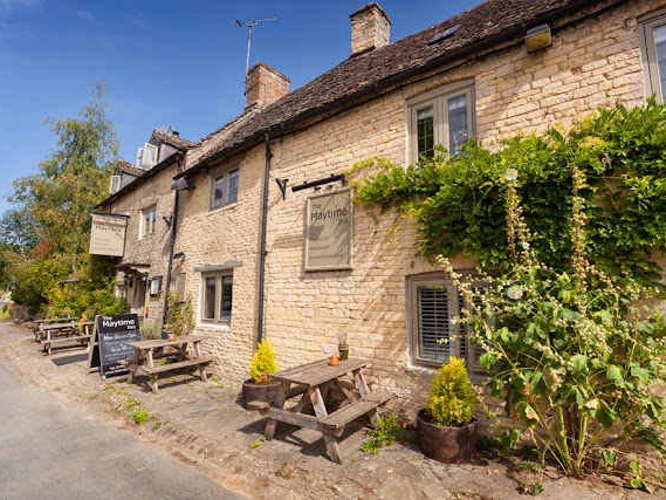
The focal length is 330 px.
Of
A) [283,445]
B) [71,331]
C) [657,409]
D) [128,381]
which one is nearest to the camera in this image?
[657,409]

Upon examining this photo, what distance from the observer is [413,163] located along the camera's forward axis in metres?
5.52

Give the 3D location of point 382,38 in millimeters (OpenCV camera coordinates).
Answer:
(1373, -5820, 9059)

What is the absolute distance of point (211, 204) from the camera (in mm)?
9821

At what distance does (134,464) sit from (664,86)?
790cm

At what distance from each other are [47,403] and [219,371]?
316cm

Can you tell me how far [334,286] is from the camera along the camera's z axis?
6.10 metres

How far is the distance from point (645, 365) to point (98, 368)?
1108cm

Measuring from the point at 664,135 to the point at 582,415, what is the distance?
3.02 m

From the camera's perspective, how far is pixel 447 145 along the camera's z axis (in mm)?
5226

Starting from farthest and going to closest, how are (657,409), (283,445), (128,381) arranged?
(128,381) → (283,445) → (657,409)

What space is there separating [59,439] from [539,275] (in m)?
7.01

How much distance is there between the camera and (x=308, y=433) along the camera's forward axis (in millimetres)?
4919

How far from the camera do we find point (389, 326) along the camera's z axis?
5.27 m

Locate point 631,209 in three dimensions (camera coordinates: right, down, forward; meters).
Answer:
(3.19, -0.44, 3.39)

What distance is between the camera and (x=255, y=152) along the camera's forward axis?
8.42 m

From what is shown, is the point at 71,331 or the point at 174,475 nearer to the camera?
the point at 174,475

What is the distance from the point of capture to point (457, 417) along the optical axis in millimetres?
3790

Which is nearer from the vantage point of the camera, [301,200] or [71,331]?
[301,200]

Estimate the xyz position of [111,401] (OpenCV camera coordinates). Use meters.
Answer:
(-4.26, 2.92, 6.65)

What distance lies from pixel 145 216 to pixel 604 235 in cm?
1481

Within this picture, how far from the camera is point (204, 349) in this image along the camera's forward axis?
8.83m

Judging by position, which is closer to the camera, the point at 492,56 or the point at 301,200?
the point at 492,56
